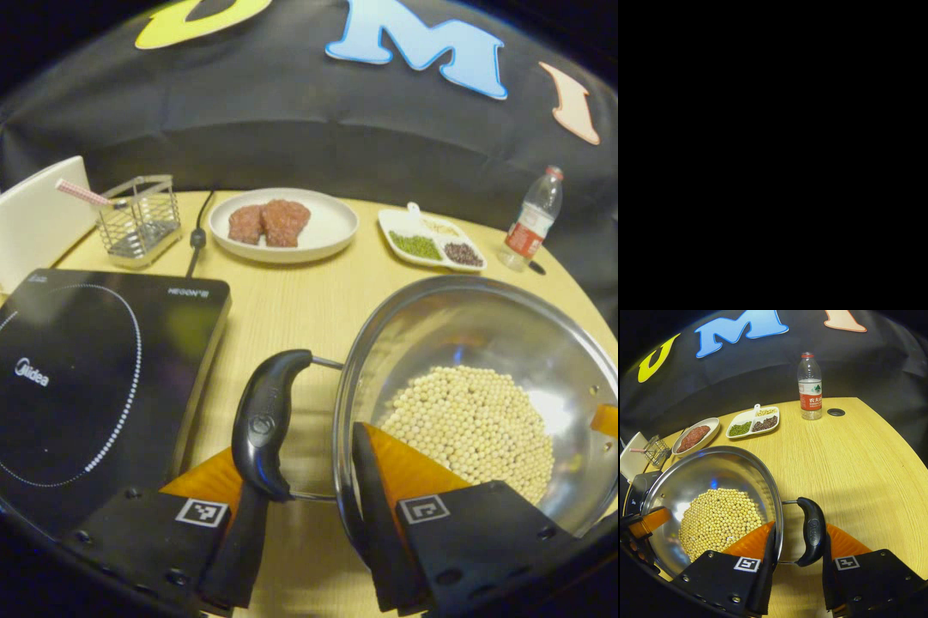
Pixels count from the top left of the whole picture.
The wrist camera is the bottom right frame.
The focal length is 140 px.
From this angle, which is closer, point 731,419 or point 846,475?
point 846,475

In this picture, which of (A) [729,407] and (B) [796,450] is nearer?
(B) [796,450]

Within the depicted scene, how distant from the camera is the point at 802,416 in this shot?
0.358 m

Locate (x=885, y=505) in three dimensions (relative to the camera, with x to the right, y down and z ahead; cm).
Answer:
(16.1, 7.0, 14.6)

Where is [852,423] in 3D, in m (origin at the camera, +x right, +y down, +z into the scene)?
(0.195, -0.120, 0.298)

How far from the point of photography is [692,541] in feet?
0.547

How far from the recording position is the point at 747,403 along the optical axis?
0.488 meters

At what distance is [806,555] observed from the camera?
8.3 centimetres

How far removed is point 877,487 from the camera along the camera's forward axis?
0.560 feet

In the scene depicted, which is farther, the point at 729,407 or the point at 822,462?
the point at 729,407

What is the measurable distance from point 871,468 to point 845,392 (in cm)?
38.7

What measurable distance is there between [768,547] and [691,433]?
0.496 meters

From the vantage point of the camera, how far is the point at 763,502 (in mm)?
181

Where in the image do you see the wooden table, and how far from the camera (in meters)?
(862, 460), 0.215 meters

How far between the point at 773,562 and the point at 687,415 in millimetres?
689

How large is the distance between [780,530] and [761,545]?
0.078 feet

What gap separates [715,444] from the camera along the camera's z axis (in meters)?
0.384

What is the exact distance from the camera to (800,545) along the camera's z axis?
0.484 ft
